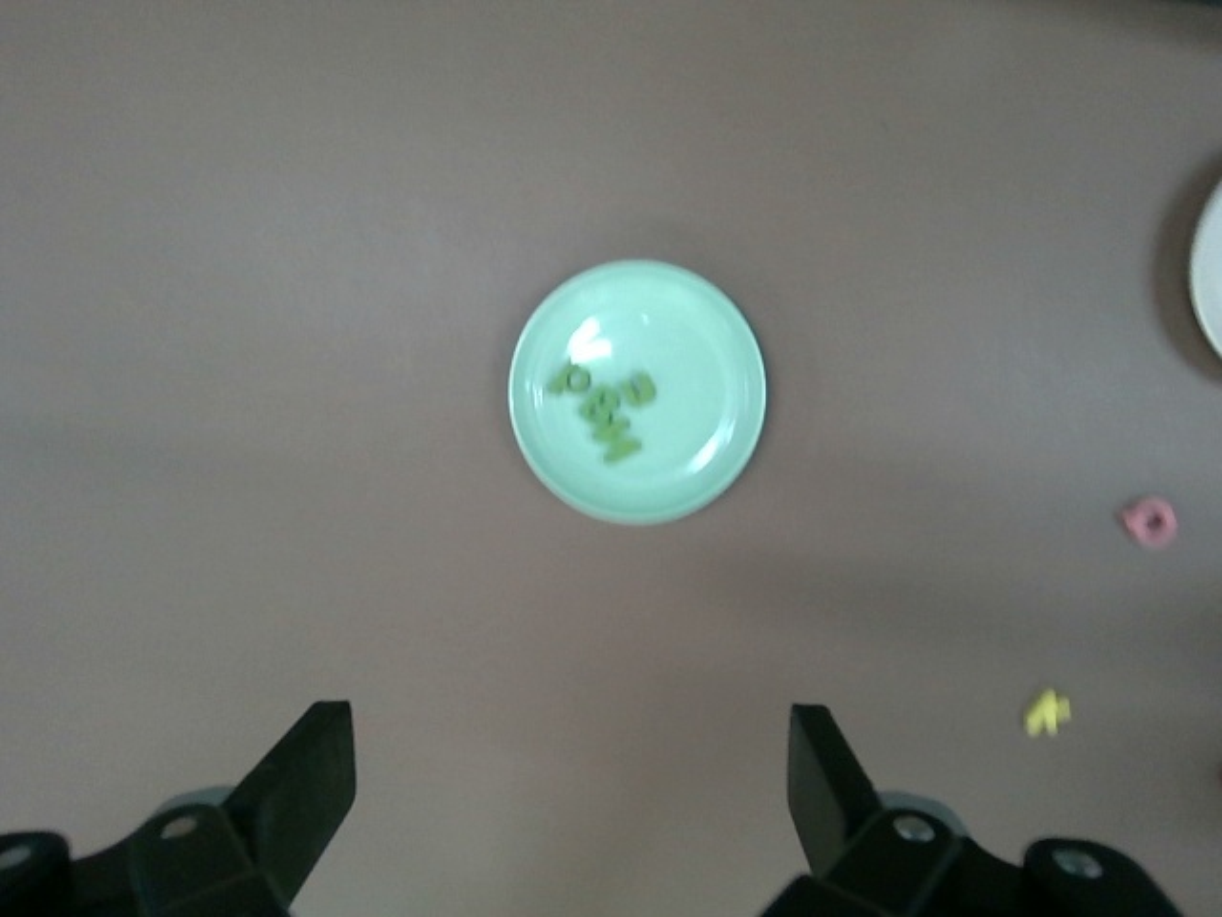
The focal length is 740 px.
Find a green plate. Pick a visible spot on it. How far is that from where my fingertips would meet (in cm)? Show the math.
Where the fingertips would meet: at (570, 746), depth ≈ 16.4 cm
Green plate: at (711, 360), depth ≈ 58.4 cm
Ahead = object depth - fingertip depth = 58.4 - 16.4 = 42.0 cm
Right of the fingertips ≈ 8.4 cm
Down from the fingertips ≈ -14.6 cm
Distance = sqrt(ahead^2 + right^2 + down^2) = sqrt(42.0^2 + 8.4^2 + (-14.6)^2) = 45.3 cm
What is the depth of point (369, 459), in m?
0.620
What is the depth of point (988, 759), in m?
0.623
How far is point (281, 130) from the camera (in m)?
0.587
